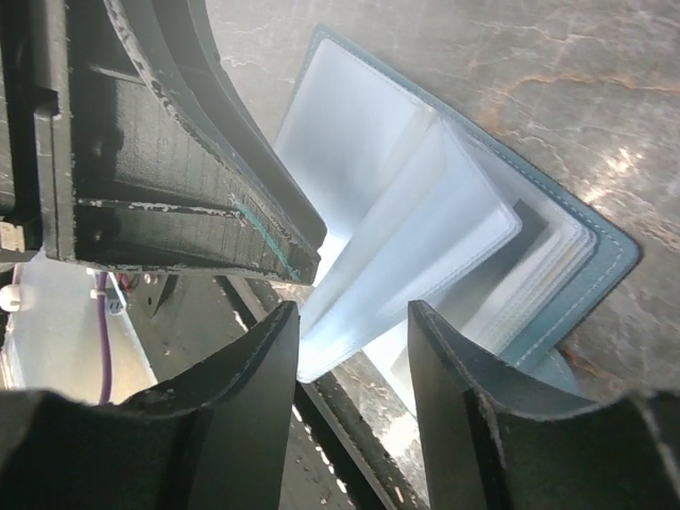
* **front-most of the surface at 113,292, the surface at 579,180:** The surface at 579,180.
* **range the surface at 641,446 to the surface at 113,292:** 44.5 cm.
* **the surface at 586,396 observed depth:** 14.2 cm.
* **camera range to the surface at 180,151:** 14.5 cm.
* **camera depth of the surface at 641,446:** 3.2 cm.
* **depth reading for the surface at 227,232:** 16.0 cm.
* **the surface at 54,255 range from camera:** 14.6 cm.
